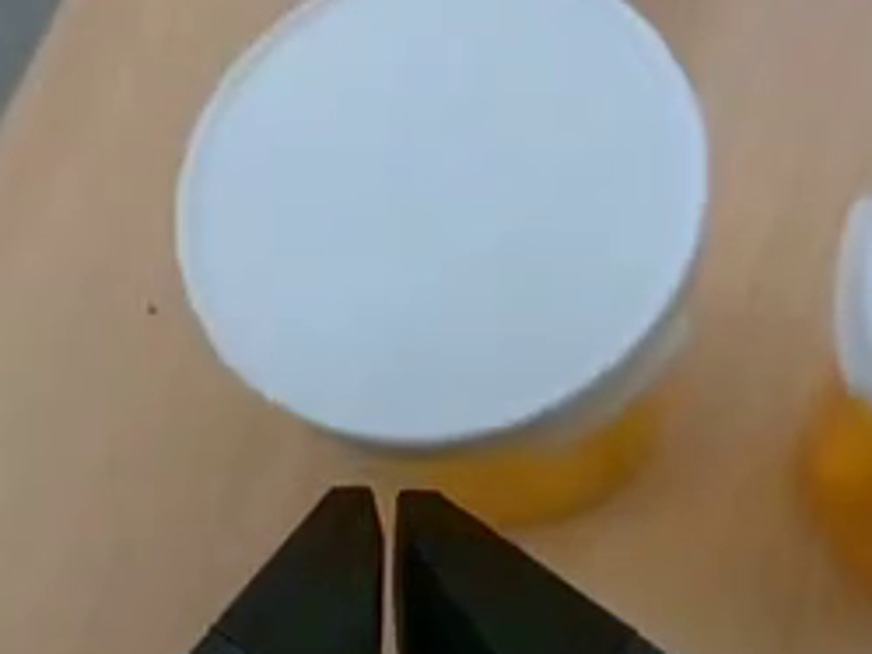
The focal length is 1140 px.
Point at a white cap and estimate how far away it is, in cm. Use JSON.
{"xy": [450, 152], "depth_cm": 9.2}
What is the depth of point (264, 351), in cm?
9.0
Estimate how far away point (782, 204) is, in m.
0.150
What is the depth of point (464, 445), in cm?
8.6
